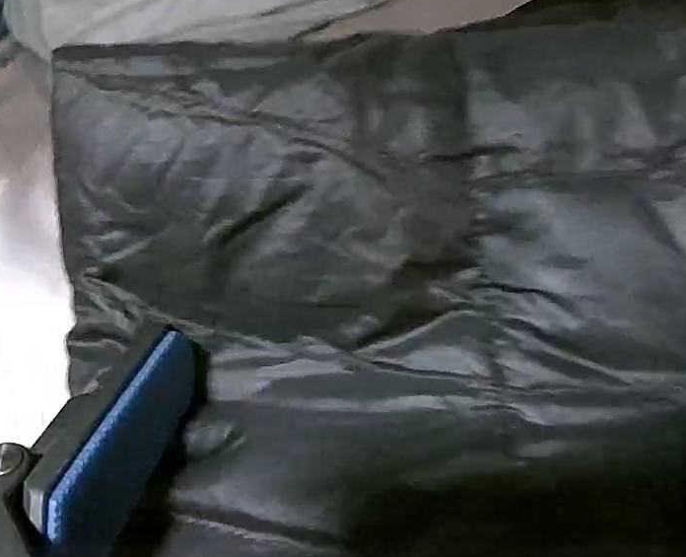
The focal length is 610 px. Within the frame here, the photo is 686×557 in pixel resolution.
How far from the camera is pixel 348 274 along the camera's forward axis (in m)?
0.129

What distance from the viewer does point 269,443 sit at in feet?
0.376

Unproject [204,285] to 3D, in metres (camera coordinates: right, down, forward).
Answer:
(-0.031, 0.002, 0.136)

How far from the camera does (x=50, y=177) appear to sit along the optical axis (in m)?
0.292

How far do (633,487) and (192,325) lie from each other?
0.095m

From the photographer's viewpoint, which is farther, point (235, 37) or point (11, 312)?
point (235, 37)

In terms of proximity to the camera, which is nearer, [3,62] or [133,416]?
[133,416]

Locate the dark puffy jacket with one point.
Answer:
(644, 188)

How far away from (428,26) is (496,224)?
220 mm

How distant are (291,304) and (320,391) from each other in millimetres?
20

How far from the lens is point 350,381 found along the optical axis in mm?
121

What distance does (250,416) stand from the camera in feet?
0.393

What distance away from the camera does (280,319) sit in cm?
12.8

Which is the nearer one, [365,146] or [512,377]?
[512,377]

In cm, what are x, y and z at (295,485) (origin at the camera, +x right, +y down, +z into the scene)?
(-1.0, 3.9, 10.9)

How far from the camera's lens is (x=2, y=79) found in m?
0.421

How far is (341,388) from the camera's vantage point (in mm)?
121

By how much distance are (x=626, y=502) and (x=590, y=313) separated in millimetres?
40
